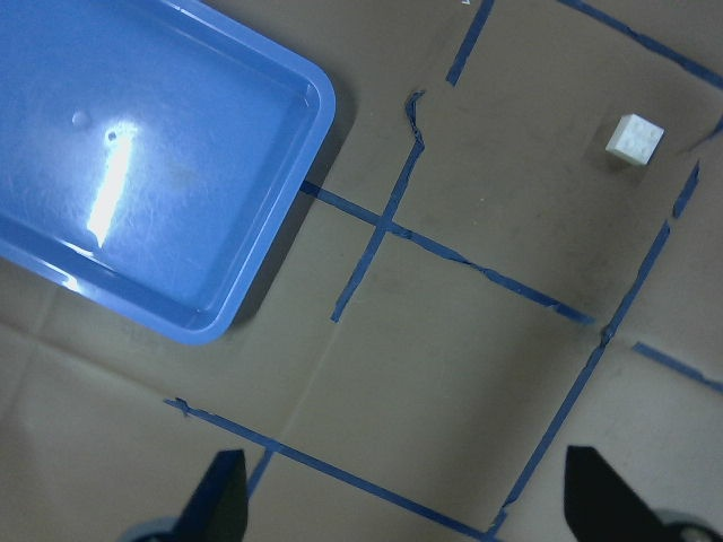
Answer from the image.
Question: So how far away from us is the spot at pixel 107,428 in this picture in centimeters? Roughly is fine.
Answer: 51 centimetres.

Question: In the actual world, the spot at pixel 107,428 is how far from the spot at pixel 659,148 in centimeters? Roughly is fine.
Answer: 58 centimetres.

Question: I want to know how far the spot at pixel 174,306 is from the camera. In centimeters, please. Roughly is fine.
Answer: 48 centimetres.

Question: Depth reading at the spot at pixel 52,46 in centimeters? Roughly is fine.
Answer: 45 centimetres.

